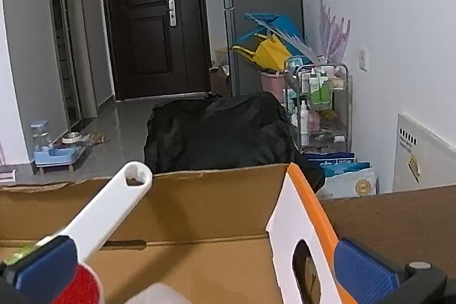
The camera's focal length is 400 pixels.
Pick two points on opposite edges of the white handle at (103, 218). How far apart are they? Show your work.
Actual span ≈ 2.8 cm
Opposite edges: (89, 202), (114, 231)
Span in pixels = sqrt((114 - 89)^2 + (231 - 202)^2) = 38 px
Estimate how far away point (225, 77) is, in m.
4.074
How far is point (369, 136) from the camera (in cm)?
157.1
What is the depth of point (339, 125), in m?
1.812
